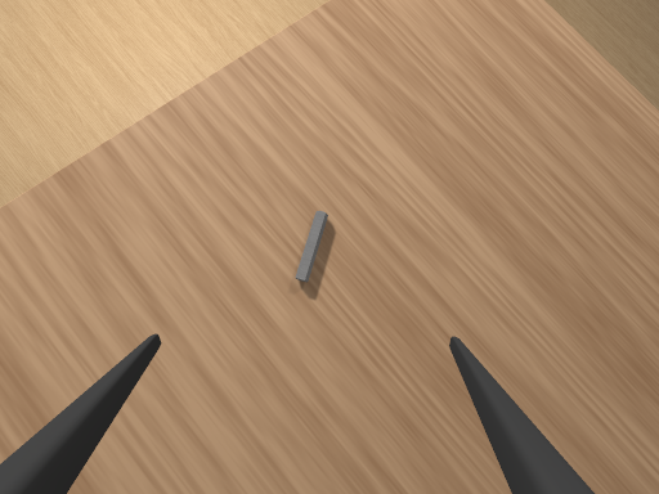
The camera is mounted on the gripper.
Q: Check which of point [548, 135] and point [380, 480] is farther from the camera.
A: Point [548, 135].
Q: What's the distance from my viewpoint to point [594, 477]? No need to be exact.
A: 20 cm.
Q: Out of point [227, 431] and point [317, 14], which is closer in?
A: Point [227, 431].
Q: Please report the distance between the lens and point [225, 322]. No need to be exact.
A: 19 cm.
